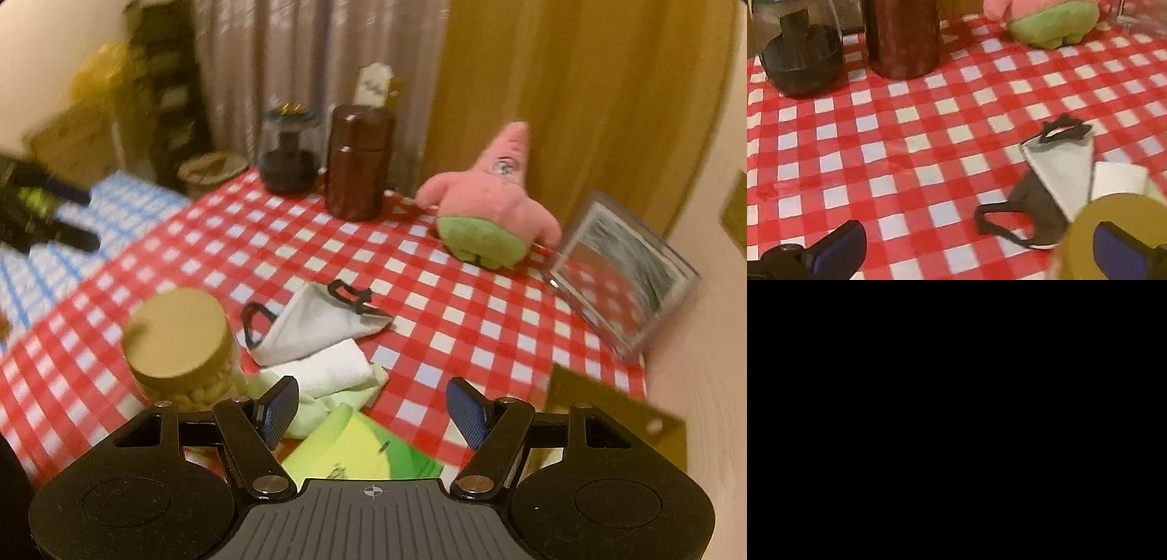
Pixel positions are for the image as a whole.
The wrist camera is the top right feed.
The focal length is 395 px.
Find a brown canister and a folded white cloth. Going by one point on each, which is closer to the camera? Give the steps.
Brown canister: pixel (902, 6), depth ≈ 48.3 cm
Folded white cloth: pixel (1120, 179), depth ≈ 39.0 cm
Depths: 39.0 < 48.3
Closer to the camera: folded white cloth
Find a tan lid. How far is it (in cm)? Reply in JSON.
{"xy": [1131, 211], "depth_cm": 24.1}
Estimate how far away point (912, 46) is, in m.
0.526
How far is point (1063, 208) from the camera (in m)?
0.348
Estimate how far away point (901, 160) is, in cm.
44.4
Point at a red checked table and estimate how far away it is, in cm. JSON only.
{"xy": [886, 145], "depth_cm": 46.0}
